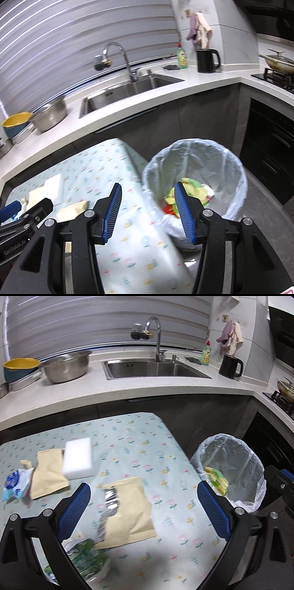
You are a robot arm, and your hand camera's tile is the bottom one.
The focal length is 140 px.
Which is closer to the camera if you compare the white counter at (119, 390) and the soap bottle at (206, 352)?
the white counter

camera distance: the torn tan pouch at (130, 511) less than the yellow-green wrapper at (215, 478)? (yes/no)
yes

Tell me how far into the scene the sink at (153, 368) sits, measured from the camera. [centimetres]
approximately 88.1 centimetres

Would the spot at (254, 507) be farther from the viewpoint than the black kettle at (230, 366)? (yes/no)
no

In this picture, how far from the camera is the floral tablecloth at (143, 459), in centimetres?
approximately 32.8 centimetres

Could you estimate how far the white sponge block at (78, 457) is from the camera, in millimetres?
approximately 280 millimetres

